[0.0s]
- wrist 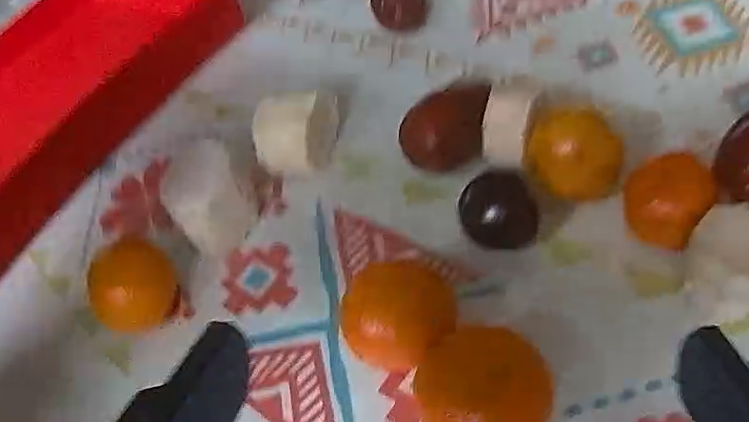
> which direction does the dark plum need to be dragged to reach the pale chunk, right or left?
left
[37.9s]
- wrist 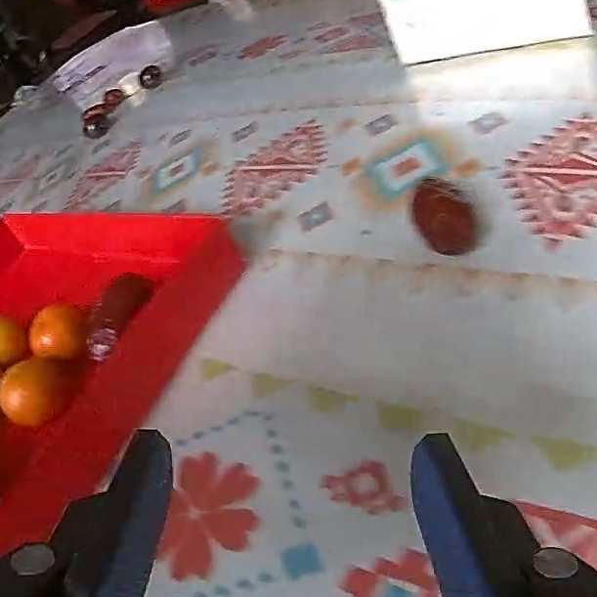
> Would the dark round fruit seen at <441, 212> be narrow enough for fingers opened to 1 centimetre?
No.
